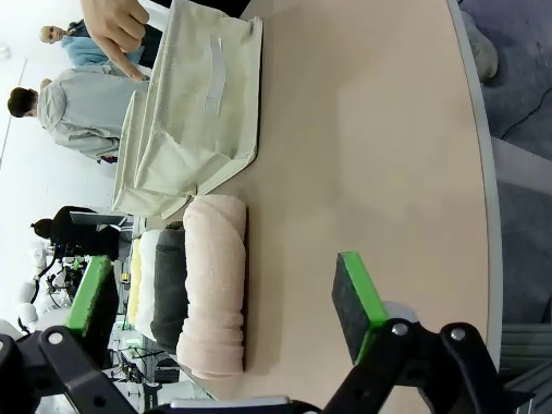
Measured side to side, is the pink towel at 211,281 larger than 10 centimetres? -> No
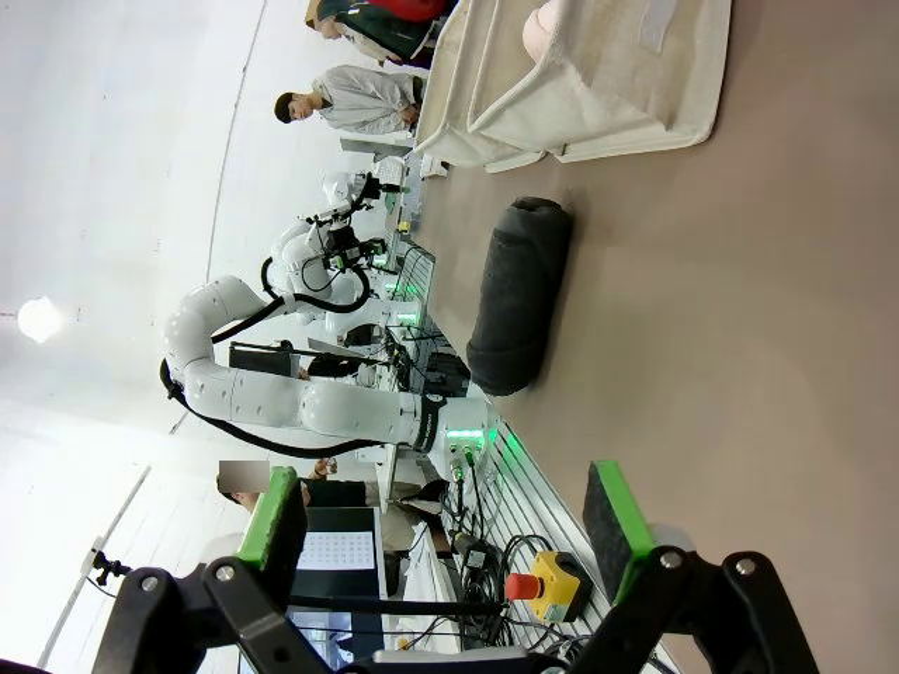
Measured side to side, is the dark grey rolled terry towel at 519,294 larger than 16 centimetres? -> No
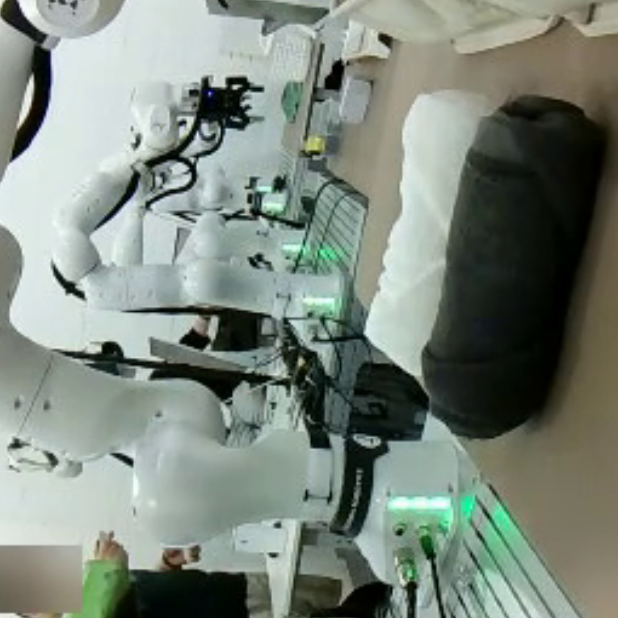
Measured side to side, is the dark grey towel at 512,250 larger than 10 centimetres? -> No
